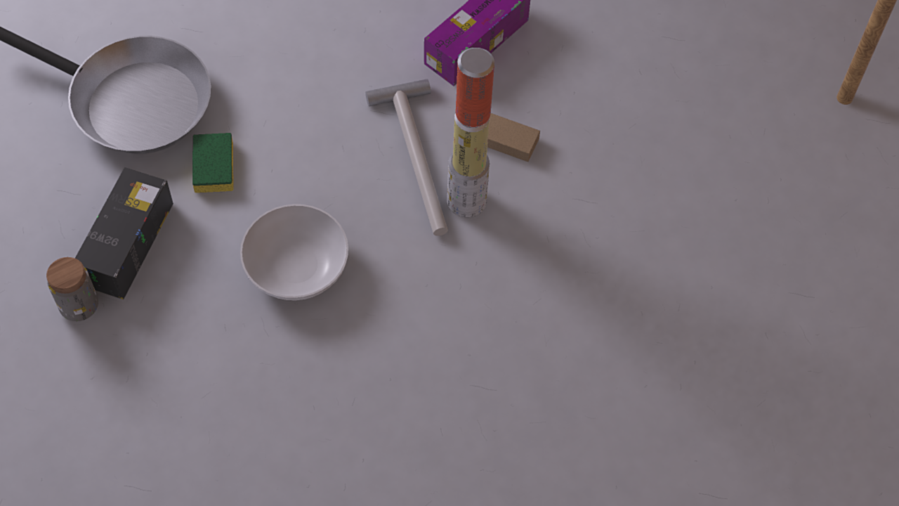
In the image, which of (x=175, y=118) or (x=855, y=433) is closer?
(x=855, y=433)

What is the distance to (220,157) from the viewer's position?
8.021 feet

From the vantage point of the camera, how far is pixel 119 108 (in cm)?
251.9

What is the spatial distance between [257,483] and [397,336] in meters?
0.32

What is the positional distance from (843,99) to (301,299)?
1002 mm

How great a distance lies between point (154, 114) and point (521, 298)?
28.04 inches

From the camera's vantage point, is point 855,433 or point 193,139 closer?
point 855,433

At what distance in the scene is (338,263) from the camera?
235.7cm

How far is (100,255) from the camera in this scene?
2297 millimetres

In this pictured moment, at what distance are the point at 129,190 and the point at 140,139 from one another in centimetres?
16.0

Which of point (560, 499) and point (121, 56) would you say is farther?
point (121, 56)

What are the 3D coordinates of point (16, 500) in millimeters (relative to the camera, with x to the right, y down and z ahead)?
(-641, 366, 2173)

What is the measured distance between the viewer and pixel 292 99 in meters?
2.54

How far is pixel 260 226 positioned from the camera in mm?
2374

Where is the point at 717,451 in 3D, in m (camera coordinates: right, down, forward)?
(0.408, 0.302, 2.234)

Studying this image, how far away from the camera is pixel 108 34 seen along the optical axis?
2.60 metres

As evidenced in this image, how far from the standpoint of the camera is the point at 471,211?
2.41 meters
